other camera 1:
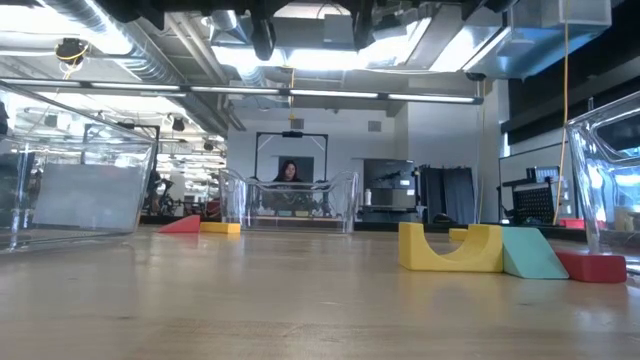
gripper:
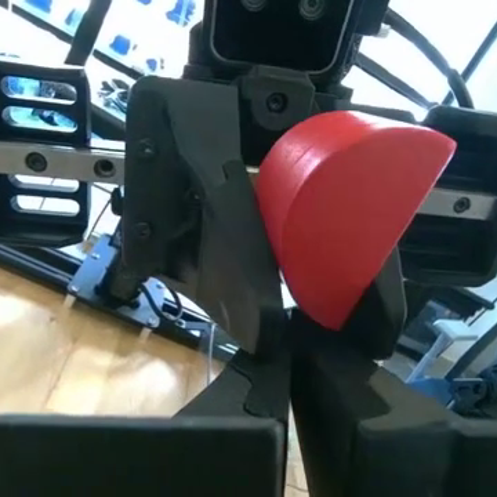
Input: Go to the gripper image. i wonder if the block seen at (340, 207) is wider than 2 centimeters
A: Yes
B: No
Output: A
